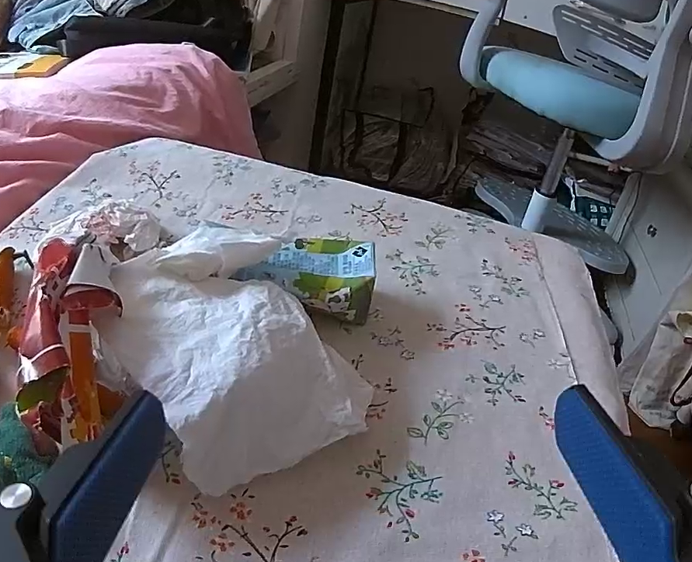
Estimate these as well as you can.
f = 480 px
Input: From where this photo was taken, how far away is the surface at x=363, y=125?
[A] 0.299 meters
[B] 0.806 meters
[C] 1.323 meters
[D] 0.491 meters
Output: [C]
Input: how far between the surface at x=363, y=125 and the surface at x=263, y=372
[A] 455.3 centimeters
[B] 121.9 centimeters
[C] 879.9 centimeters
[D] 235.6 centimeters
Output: [B]
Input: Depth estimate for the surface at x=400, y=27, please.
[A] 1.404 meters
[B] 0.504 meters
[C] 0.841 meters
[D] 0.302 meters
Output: [A]
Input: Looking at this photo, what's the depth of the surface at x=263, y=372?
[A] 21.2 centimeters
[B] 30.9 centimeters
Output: [A]
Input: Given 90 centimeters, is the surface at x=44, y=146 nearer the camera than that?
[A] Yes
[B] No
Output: [A]
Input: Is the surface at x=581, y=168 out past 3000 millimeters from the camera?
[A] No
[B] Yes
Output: [A]
